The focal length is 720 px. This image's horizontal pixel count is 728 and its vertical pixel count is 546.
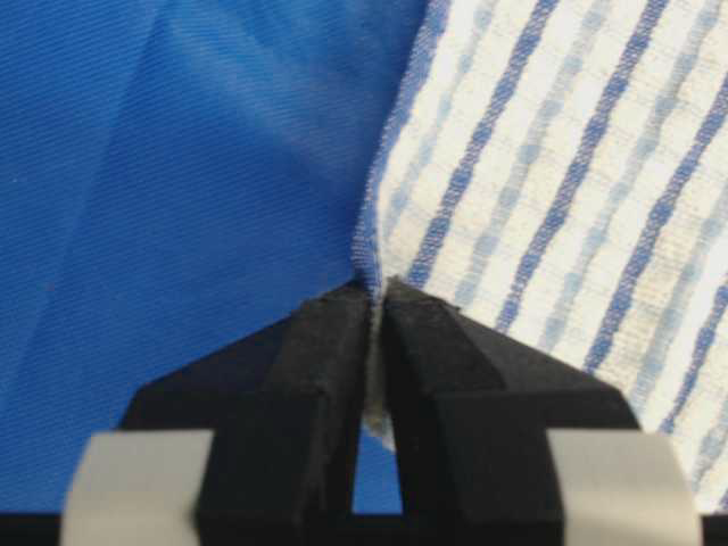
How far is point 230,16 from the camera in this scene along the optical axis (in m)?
0.19

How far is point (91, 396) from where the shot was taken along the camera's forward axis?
0.20 metres

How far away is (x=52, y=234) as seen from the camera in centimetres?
19.9

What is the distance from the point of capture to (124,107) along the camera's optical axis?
0.643ft

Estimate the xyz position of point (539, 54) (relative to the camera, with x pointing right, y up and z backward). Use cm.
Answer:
(4.9, 5.6, -19.0)

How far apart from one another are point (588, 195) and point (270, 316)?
92mm

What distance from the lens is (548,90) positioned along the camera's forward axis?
190 mm

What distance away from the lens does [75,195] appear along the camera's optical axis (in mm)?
198

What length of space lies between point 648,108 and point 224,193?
116mm

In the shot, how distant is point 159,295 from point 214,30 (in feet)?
0.24

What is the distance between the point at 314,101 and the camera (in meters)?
0.20

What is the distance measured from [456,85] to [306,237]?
57 mm

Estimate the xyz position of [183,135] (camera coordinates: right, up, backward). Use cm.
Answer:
(-4.6, 3.6, -19.7)

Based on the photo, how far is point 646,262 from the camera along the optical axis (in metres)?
0.19

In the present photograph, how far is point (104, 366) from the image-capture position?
0.20 metres

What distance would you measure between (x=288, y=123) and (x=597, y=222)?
87 mm

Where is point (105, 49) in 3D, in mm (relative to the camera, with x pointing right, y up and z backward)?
(-66, 59, -195)

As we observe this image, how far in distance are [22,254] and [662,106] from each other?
0.583 ft
